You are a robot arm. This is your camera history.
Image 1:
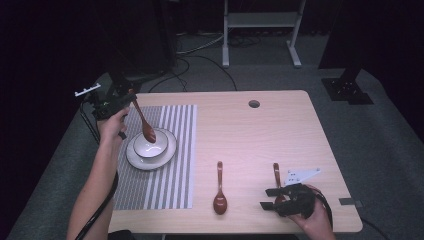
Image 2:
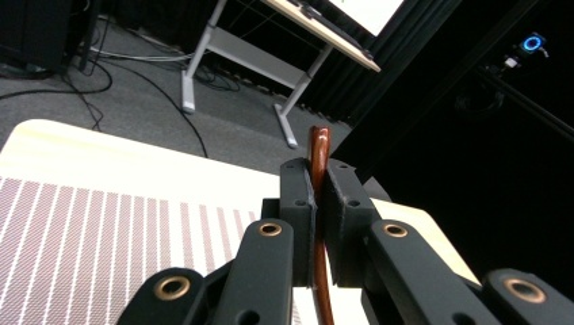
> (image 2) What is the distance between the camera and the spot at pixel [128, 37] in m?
1.91
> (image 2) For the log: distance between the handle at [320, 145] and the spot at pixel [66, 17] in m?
1.45
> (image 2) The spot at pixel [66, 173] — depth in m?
0.29
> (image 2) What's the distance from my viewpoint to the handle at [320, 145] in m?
0.10
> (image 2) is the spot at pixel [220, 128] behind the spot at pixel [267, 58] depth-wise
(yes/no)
no
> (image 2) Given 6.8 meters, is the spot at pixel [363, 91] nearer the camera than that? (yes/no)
yes
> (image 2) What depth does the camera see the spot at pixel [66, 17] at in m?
1.12
